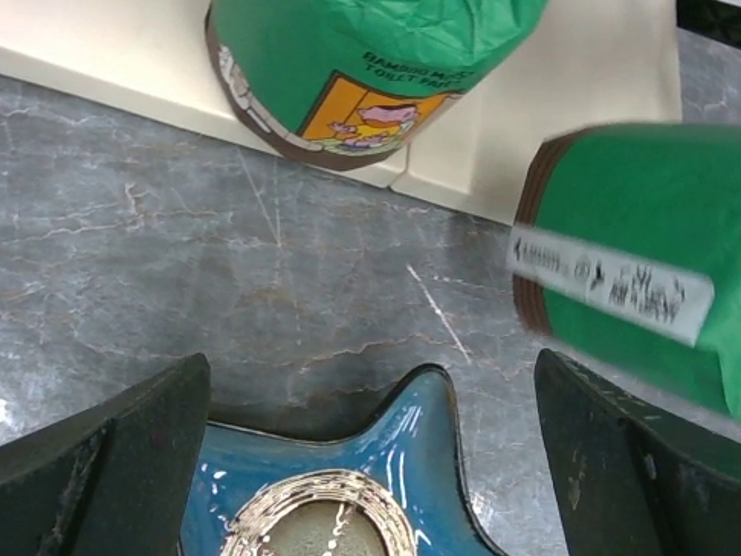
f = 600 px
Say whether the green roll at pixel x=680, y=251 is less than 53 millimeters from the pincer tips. no
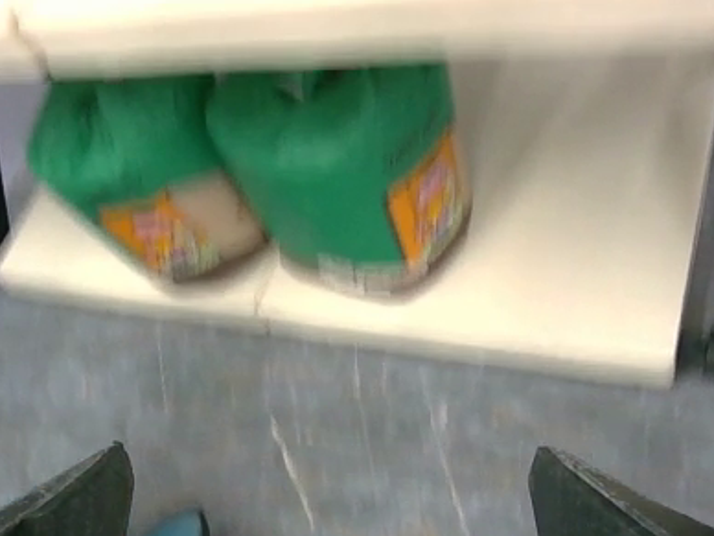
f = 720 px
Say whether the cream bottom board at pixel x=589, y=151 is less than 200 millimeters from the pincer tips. no
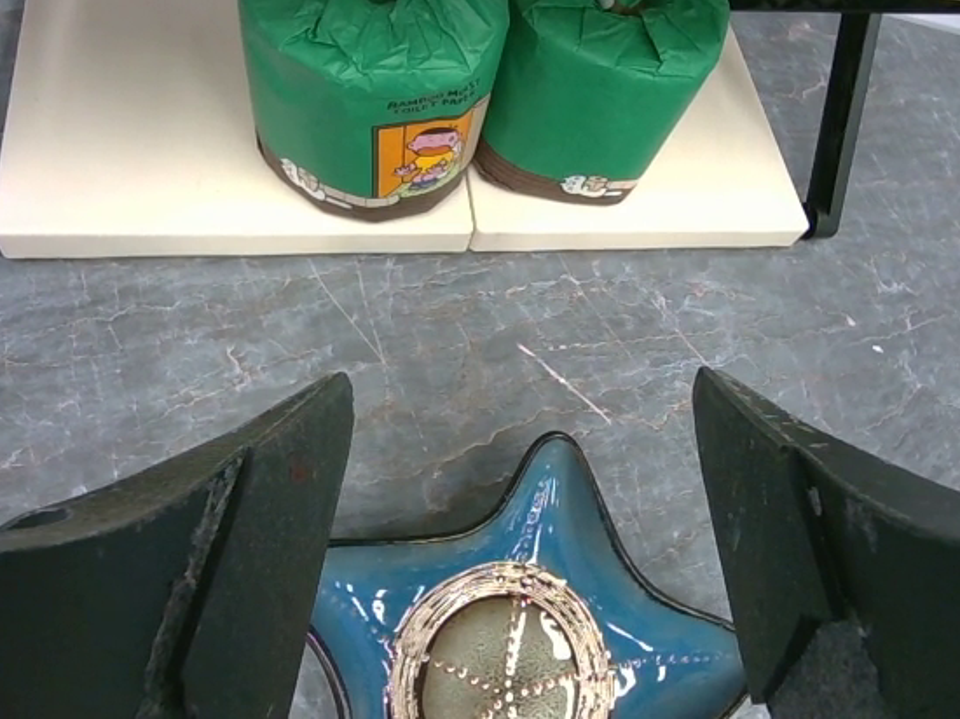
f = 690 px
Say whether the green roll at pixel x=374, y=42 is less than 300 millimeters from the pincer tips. yes
